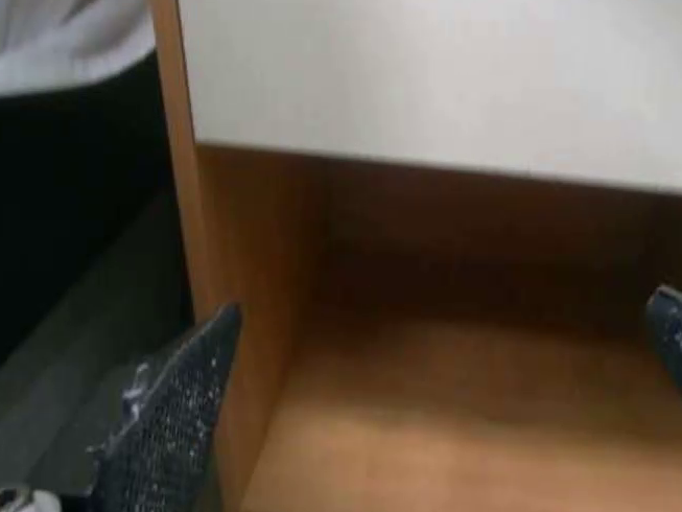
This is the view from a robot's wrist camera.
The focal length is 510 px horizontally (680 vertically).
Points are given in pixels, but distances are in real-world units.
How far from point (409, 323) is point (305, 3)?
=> 314 millimeters
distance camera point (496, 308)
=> 513 millimeters
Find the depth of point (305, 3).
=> 232 millimeters
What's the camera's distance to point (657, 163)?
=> 220 millimeters
